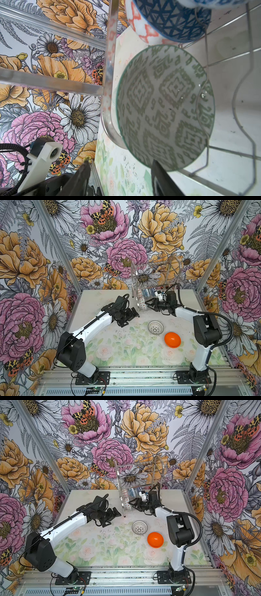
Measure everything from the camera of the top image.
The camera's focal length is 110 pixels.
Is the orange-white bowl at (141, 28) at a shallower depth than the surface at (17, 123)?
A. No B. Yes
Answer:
B
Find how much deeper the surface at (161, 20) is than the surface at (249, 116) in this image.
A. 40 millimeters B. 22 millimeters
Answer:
A
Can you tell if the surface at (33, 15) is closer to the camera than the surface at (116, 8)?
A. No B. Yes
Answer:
A
